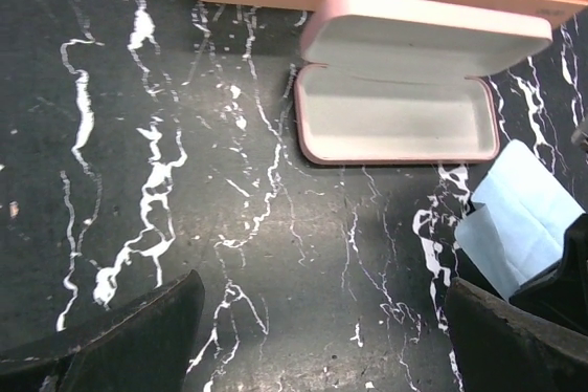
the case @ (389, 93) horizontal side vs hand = right
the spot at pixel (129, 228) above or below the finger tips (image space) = above
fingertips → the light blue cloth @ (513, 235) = 0.245 m
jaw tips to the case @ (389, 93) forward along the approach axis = 0.201 m
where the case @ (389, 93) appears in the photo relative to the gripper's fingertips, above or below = above
